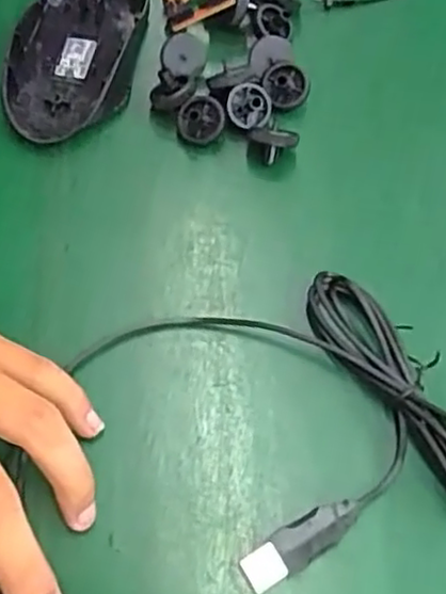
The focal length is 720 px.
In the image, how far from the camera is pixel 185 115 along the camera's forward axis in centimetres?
33.9

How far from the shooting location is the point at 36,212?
339 millimetres

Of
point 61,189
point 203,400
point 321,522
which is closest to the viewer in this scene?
point 321,522

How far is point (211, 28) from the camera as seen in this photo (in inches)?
15.07

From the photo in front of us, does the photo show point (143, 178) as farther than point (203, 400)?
Yes

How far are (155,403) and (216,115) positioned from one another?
0.460 ft

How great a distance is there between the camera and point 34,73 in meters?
0.36

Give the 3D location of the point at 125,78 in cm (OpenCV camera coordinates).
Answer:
(-5.0, -11.1, 35.4)

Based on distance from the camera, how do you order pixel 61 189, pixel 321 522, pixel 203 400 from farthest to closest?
1. pixel 61 189
2. pixel 203 400
3. pixel 321 522

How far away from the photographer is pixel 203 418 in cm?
29.0

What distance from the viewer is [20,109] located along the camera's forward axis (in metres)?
0.35

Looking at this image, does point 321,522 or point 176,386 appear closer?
point 321,522

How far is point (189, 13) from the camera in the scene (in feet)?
1.21

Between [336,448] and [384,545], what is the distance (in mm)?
37

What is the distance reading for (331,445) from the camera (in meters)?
0.29

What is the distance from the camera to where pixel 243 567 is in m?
0.26

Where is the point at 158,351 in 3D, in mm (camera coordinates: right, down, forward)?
(-27, 22, 302)

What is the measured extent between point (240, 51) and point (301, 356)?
17.3 cm

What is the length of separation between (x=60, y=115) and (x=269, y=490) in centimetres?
20.3

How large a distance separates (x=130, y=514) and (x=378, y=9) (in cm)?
29.6

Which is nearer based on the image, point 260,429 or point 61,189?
point 260,429

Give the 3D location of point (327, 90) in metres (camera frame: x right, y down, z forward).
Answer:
(0.058, -0.115, 0.393)
